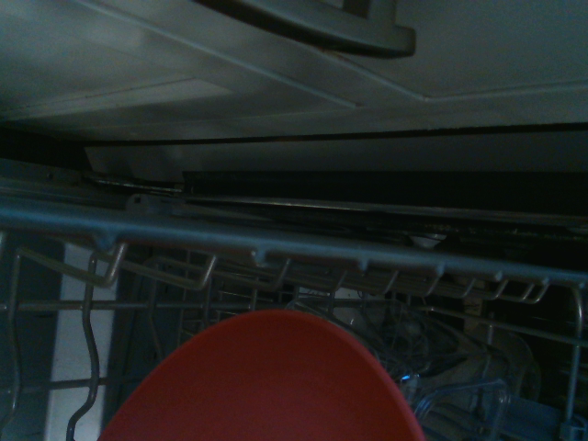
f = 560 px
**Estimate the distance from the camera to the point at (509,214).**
Estimated at 0.347 m.

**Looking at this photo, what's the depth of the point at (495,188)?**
The point at (495,188) sits about 0.353 m away.

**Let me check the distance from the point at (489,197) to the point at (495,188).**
~0.006 m

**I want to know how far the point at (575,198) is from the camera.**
0.319 m, roughly.

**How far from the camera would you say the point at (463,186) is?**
Depth: 0.369 m.

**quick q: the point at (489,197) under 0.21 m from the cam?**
Nope

